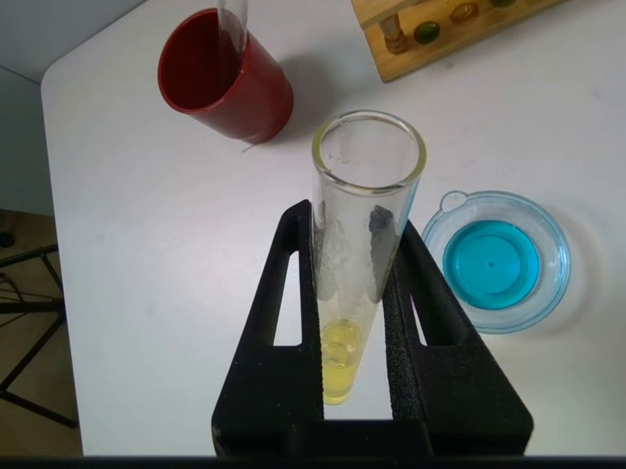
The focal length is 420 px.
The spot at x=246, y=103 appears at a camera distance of 31.4cm.
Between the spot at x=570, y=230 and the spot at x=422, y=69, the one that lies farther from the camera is the spot at x=422, y=69.
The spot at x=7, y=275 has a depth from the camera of 168.1cm.
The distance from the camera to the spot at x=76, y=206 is 47.0cm.
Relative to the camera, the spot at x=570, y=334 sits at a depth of 27.6cm.
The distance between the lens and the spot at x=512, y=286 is 29.1cm.
